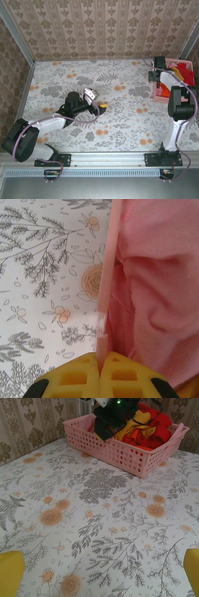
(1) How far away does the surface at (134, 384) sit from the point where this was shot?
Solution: approximately 60 mm
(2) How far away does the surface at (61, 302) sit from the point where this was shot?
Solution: approximately 165 mm
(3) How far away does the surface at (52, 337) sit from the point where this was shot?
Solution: approximately 159 mm
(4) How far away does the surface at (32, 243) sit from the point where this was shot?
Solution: approximately 169 mm
